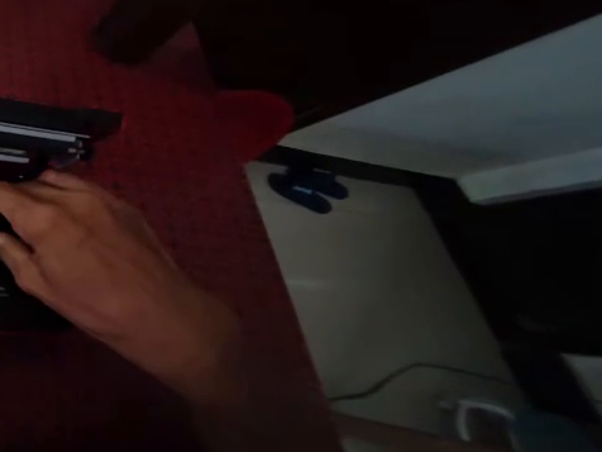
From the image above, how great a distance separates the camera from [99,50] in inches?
19.34

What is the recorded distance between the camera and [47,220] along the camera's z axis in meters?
0.185

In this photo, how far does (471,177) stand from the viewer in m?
2.726

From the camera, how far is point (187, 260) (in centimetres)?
46.9

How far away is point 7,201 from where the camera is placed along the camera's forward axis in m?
0.193

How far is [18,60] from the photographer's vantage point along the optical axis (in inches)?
15.74
